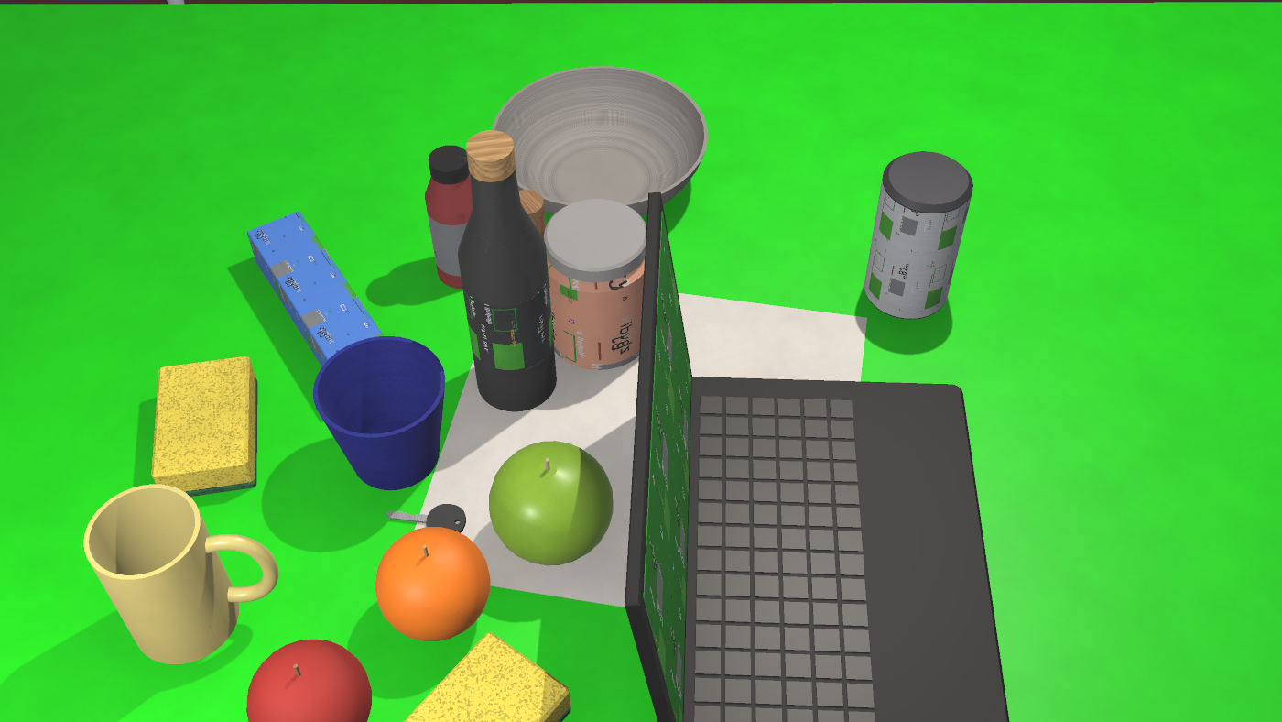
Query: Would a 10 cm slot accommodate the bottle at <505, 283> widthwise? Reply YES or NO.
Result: YES
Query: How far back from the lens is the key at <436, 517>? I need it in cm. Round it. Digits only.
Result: 95
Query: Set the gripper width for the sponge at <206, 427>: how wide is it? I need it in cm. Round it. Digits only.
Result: 7
